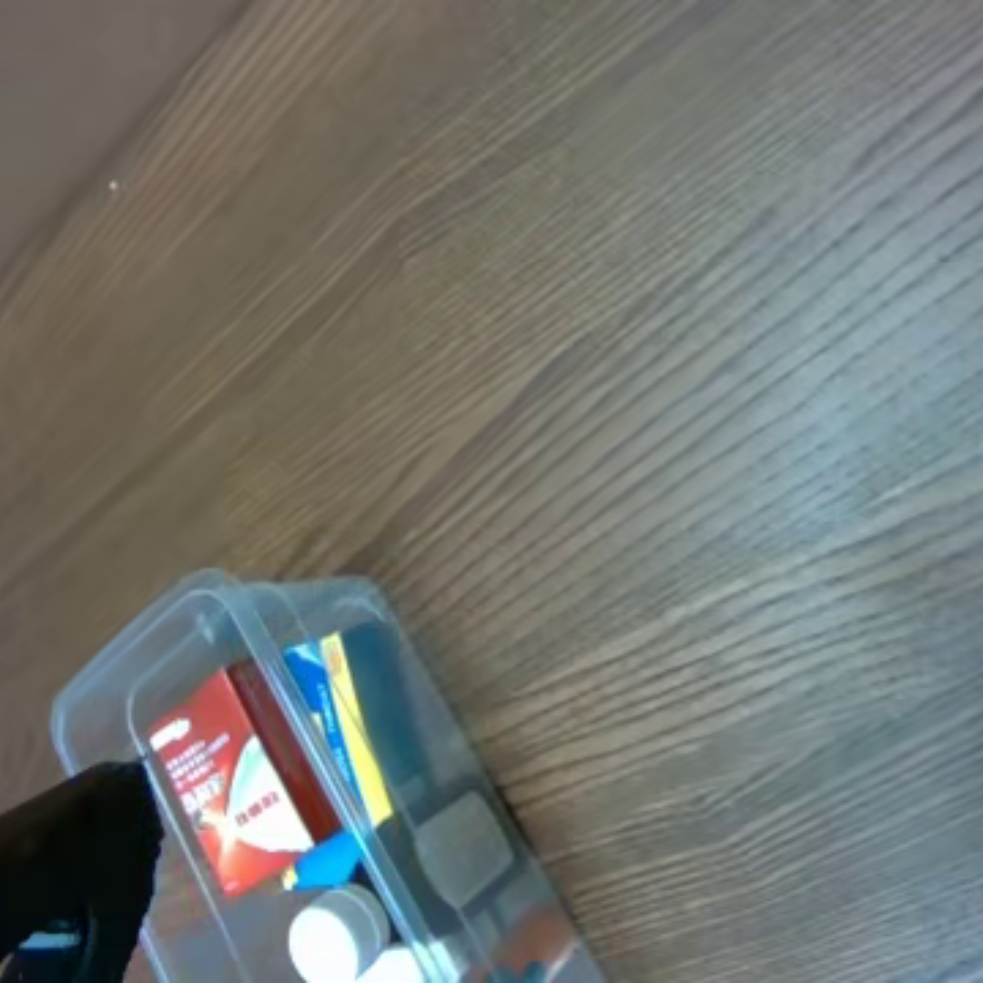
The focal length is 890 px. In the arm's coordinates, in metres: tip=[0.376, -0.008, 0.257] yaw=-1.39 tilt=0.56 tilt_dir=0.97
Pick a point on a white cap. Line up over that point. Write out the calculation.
White cap: pixel (339, 932)
Spot straight below the gripper: (851, 550)
Gap right in the image ≈ -0.155 m
Gap up in the image ≈ -0.129 m
Image right, in the arm's axes = (cos(yaw), sin(yaw)) = (cos(-1.39), sin(-1.39)) = (0.180, -0.984)
Image up, in the arm's axes = (-sin(yaw), cos(yaw)) = (0.984, 0.180)
Move = gap right * image right + gap up * image up = -0.155 * (0.180, -0.984) + (-0.129) * (0.984, 0.180) = (-0.155, 0.129) m
Target = tip + move = (0.376, -0.008) + (-0.155, 0.129) = (0.221, 0.121) m
Length of the move = sqrt((-0.155)^2 + 0.129^2) = 0.202 m
Lined up before moving (within 0.02 m)? 0.202 >= 0.02, so no
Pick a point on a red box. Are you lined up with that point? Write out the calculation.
Red box: pixel (255, 804)
Spot straight below the gripper: (851, 550)
Gap right in the image ≈ -0.238 m
Gap up in the image ≈ -0.115 m
Image right, in the arm's axes = (cos(yaw), sin(yaw)) = (cos(-1.39), sin(-1.39)) = (0.180, -0.984)
Image up, in the arm's axes = (-sin(yaw), cos(yaw)) = (0.984, 0.180)
Move = gap right * image right + gap up * image up = -0.238 * (0.180, -0.984) + (-0.115) * (0.984, 0.180) = (-0.156, 0.213) m
Target = tip + move = (0.376, -0.008) + (-0.156, 0.213) = (0.220, 0.205) m
Length of the move = sqrt((-0.156)^2 + 0.213^2) = 0.264 m
Lined up (within 0.02 m)? 0.264 >= 0.02, so no
